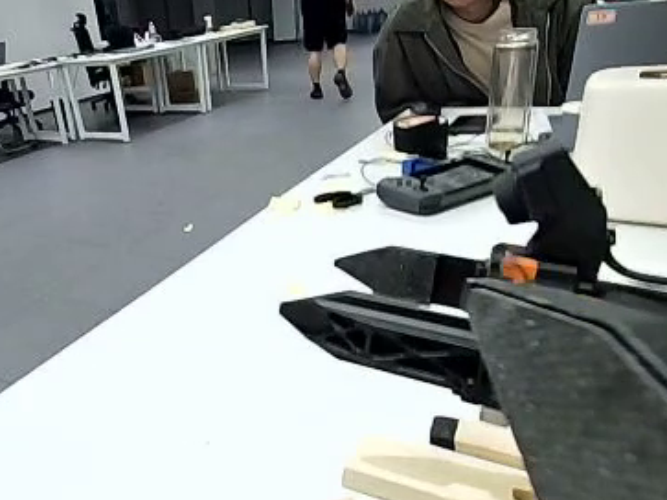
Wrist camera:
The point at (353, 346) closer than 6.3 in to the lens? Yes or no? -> No
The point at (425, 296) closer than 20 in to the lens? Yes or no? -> Yes
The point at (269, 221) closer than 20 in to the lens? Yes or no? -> No
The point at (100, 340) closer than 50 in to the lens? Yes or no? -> Yes
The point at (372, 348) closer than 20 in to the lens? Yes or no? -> Yes
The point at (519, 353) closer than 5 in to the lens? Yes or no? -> Yes
